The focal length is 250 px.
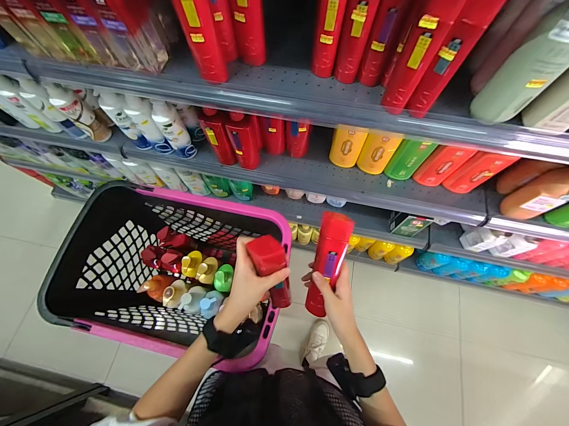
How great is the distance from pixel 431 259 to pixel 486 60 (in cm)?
97.2

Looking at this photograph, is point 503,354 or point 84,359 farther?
point 503,354

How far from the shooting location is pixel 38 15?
45.2cm

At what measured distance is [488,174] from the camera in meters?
0.654

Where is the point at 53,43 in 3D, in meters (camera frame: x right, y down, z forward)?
(-0.482, -0.354, 0.519)

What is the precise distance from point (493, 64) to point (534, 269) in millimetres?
1056

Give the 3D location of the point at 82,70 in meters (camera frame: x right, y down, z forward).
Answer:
(-0.443, -0.313, 0.545)

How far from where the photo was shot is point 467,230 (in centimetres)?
105.3

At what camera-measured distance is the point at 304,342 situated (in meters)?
1.301

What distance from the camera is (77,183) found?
4.294 feet

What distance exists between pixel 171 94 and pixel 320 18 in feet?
1.314

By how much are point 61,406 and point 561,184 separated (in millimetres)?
1879

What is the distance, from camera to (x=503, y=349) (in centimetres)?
159.1

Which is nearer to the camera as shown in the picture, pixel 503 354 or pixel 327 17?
pixel 327 17

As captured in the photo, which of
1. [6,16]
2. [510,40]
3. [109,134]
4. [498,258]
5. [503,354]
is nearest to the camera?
[510,40]

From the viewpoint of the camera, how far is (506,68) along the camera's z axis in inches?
14.94

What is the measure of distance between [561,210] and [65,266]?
4.295ft

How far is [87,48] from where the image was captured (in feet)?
1.689

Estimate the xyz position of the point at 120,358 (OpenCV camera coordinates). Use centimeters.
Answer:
(-88.8, 79.0, 134.6)

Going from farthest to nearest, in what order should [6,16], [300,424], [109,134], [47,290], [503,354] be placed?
[503,354] → [109,134] → [47,290] → [6,16] → [300,424]

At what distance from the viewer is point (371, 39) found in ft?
1.388

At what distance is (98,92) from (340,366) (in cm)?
87.2
